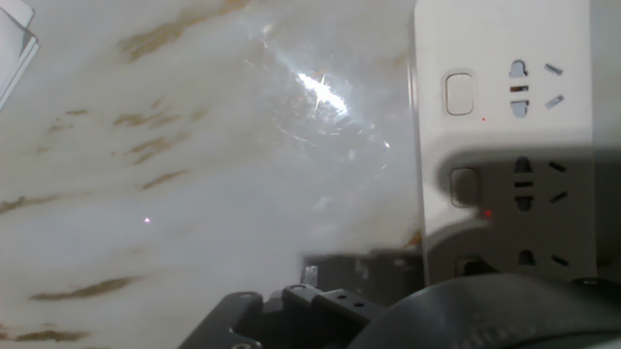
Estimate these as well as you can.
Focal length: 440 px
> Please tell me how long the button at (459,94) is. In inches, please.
around 0.7in
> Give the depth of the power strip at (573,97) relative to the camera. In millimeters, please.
Around 197mm.
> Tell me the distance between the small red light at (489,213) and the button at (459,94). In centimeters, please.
approx 5.7cm
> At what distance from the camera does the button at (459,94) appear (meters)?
Roughly 0.203m from the viewpoint.
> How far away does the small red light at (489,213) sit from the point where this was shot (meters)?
That's 0.206m.
